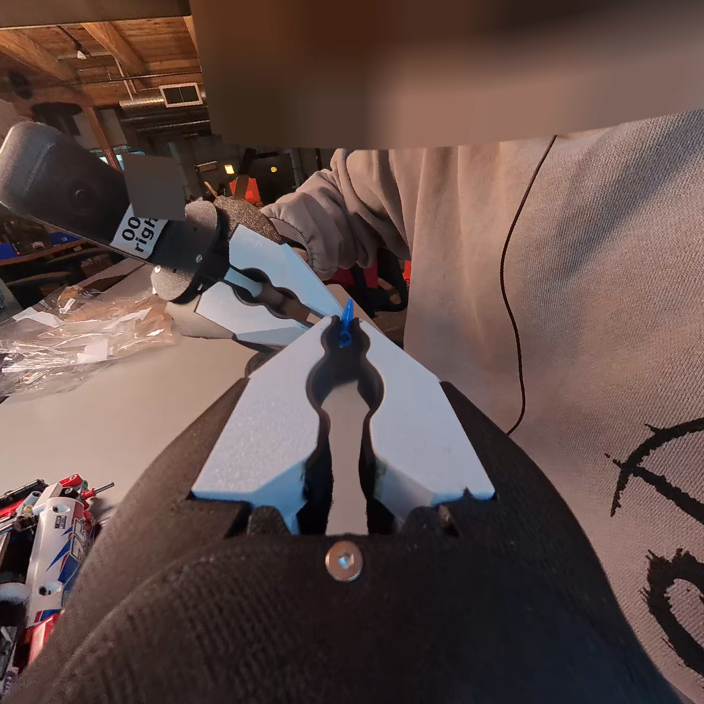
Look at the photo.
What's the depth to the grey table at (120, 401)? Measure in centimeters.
Approximately 41.1 centimeters.
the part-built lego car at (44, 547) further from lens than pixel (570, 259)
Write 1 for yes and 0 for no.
1
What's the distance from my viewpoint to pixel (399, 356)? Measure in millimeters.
Approximately 107 millimeters.
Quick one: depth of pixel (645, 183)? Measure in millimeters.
Approximately 125 millimeters.
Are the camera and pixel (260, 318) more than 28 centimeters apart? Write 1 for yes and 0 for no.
0
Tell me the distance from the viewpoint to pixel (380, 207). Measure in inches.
Approximately 13.8 inches.
